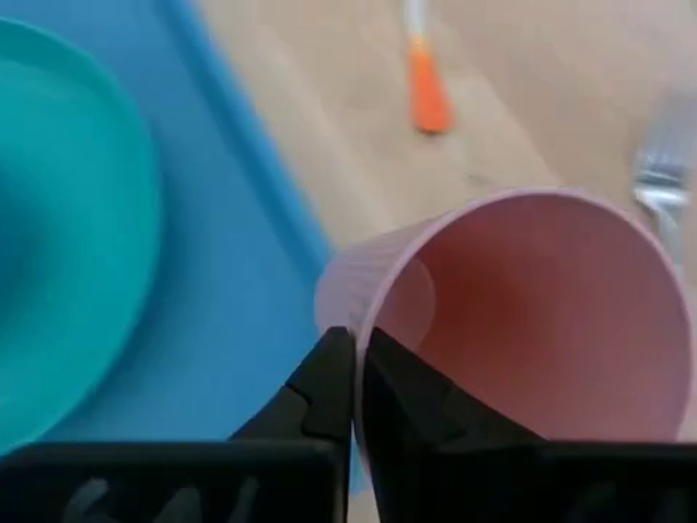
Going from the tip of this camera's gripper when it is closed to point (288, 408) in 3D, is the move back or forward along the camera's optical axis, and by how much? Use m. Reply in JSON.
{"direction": "back", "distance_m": 0.045}

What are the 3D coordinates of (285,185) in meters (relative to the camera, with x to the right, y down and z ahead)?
(-0.035, -0.042, 0.256)

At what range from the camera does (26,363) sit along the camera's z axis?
0.236 metres

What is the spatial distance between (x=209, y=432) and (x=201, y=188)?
137mm

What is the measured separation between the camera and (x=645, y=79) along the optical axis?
293 millimetres

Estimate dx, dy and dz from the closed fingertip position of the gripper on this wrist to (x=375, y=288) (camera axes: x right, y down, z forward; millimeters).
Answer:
(5, -14, -18)

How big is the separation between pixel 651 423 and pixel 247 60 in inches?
10.81

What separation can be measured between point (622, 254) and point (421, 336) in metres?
0.090

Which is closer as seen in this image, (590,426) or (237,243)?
(590,426)

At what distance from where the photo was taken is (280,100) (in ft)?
0.933

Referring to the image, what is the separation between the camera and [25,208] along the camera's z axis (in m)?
0.254

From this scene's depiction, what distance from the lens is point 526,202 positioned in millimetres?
110

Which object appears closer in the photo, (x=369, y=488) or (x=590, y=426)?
(x=590, y=426)

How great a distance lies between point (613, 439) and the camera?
4.76 inches

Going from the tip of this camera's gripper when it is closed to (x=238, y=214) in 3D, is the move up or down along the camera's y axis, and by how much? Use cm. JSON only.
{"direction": "up", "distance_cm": 4.6}

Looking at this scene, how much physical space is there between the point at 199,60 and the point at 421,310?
211 millimetres

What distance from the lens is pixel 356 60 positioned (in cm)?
29.1

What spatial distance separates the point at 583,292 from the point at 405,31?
0.746 ft

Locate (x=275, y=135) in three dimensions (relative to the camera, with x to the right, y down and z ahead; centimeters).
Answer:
(-4.5, -7.6, 27.9)

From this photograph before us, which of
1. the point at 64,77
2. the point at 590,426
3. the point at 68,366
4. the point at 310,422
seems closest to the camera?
the point at 310,422

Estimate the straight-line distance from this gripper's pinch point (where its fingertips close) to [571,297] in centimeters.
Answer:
6.5

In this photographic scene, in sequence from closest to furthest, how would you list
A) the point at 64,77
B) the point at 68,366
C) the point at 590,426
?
the point at 590,426 < the point at 68,366 < the point at 64,77

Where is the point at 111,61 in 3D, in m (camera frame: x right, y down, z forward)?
(-0.151, -0.127, 0.284)

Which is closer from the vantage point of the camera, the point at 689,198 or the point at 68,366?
the point at 68,366

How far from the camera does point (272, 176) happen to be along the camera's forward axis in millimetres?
256

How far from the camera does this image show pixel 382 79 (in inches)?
11.38

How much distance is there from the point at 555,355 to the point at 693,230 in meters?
0.193
